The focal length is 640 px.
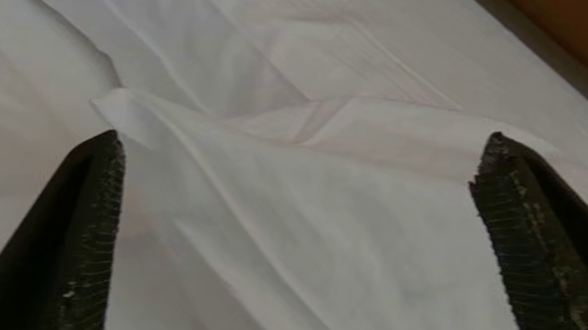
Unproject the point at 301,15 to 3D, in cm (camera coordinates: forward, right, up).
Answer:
(47.4, 0.5, 10.9)

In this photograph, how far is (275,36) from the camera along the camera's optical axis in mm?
441

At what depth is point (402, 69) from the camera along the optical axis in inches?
19.53

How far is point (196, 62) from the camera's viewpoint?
1.418 feet

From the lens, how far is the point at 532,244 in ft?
0.34

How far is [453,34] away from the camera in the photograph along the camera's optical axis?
1.924 feet

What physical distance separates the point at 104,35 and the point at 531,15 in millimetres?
452

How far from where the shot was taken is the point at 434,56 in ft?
1.77

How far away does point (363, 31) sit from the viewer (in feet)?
1.64

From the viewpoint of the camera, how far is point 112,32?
0.45 meters

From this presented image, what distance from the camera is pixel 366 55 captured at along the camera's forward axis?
481 mm

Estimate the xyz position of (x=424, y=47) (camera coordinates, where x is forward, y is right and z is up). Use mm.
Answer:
(542, 106, 97)

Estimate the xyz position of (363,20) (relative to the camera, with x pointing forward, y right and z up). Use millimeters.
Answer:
(514, 54, 113)
